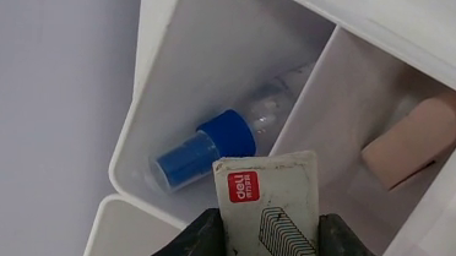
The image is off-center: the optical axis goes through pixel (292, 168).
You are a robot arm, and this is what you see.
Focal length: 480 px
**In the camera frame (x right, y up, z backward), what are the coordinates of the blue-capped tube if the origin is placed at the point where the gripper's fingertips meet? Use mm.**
(-28, 26, -46)

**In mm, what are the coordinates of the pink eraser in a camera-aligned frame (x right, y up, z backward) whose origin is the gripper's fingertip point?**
(60, 28, -57)

